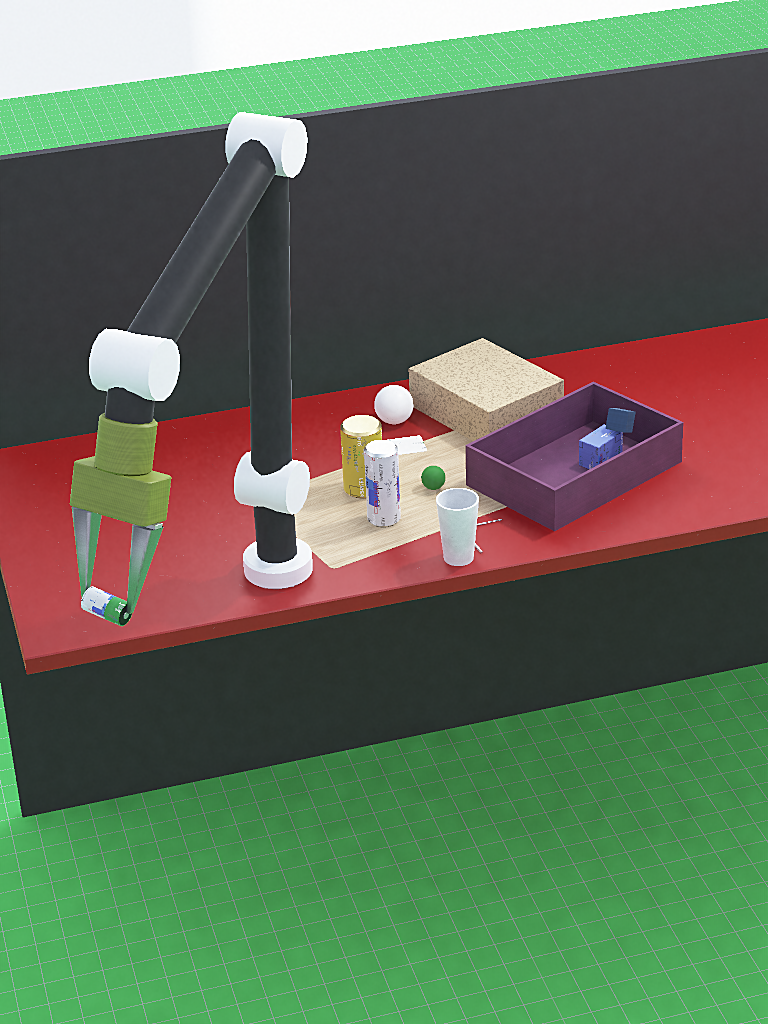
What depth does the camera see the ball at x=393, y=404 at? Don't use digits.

three hundred sixty-two centimetres

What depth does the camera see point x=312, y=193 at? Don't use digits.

three hundred seventy-two centimetres

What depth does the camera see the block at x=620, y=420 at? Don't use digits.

three hundred forty-nine centimetres

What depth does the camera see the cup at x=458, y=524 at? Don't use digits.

three hundred twenty-three centimetres

